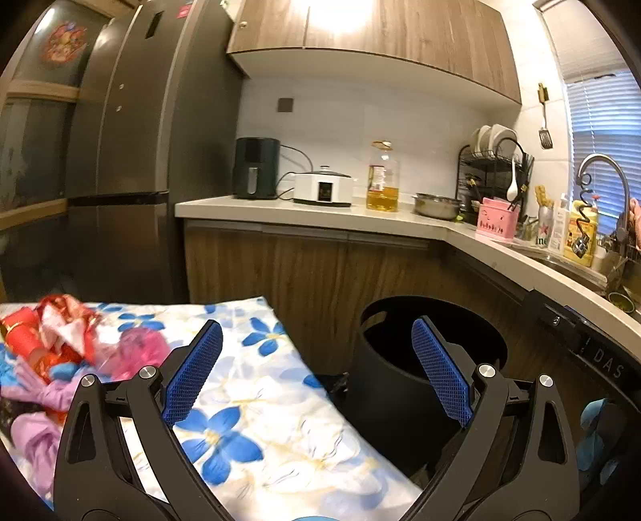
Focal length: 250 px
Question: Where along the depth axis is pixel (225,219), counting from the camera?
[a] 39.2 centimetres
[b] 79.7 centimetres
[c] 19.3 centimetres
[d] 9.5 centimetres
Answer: b

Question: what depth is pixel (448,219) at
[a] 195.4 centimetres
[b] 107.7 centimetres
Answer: b

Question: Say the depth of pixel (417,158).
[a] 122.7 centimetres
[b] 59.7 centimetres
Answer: a

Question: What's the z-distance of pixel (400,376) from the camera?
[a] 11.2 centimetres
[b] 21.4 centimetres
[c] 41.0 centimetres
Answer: b

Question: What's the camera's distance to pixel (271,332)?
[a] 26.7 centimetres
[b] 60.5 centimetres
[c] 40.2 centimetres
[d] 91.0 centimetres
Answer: c

